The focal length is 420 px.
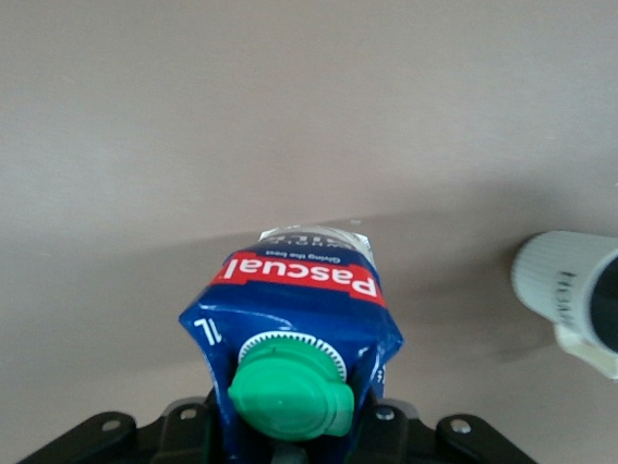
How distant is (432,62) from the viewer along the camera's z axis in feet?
1.137

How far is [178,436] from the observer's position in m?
0.108

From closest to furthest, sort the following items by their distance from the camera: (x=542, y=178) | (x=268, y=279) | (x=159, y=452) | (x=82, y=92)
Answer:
(x=159, y=452)
(x=268, y=279)
(x=82, y=92)
(x=542, y=178)

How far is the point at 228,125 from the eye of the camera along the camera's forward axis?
0.346 metres

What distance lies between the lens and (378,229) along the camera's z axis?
0.361 m

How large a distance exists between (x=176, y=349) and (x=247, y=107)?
21.4 centimetres

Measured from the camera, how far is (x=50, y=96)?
0.337m

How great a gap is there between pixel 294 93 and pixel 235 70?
5.0cm

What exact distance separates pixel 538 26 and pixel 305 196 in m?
0.242

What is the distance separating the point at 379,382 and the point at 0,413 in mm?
384

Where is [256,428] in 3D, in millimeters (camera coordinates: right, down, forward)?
(-14, 54, 115)

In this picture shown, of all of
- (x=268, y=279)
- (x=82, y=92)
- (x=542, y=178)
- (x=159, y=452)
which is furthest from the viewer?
(x=542, y=178)

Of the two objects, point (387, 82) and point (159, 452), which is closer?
point (159, 452)

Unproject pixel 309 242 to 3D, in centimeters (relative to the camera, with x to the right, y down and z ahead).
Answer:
(0.0, 0.4, 15.3)

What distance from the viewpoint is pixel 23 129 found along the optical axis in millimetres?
339

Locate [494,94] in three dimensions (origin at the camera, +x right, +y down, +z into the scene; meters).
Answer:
(0.157, -0.117, 0.352)

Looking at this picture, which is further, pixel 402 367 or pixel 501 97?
pixel 402 367

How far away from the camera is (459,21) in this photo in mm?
344

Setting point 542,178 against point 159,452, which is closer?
point 159,452

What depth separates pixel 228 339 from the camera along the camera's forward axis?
11.6 cm

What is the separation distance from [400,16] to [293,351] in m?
0.320

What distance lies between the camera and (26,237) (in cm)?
34.9

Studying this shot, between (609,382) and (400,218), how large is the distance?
26.3 cm
